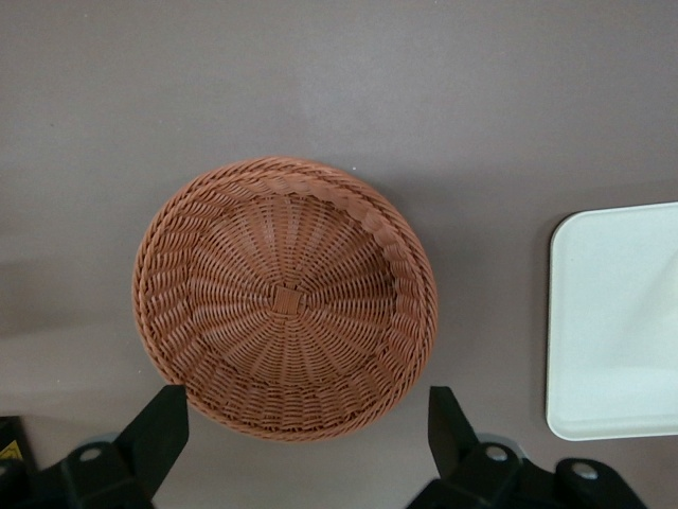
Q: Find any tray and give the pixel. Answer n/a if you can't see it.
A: 614,319
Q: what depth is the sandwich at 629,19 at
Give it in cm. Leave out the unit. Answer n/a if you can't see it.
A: n/a
